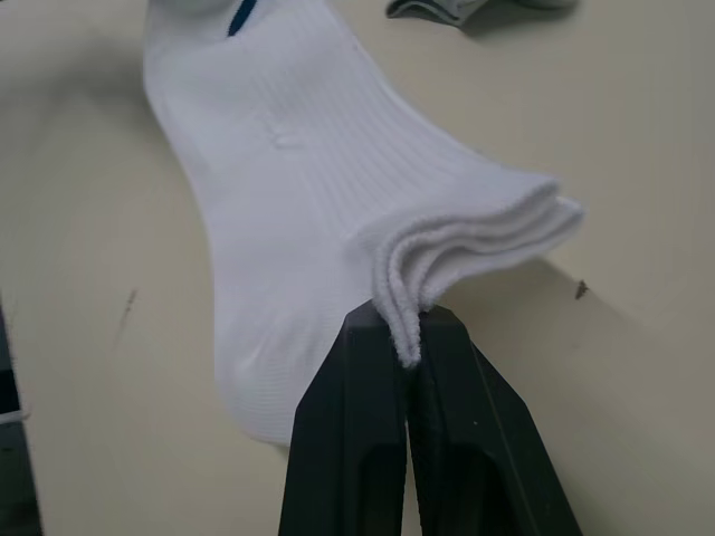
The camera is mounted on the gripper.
[request] Work out how far the spot at x=394, y=509 is from the camera's viewpoint. Use millimetres.
[reply] Depth: 60 millimeters.
[request] Please determine whether the spot at x=223, y=108 is closer to the camera than the spot at x=556, y=363.
[reply] no
[request] Kindly provide the distance between the spot at x=378, y=296 and the spot at x=66, y=505. Use millimetres.
[reply] 124 millimeters
